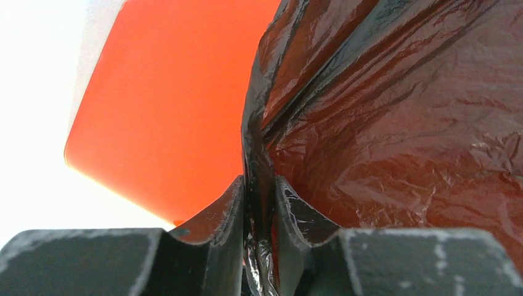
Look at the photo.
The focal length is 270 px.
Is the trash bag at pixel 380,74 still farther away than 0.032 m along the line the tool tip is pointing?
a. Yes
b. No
a
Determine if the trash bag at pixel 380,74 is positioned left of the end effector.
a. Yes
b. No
b
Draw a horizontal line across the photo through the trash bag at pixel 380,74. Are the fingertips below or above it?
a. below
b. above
a
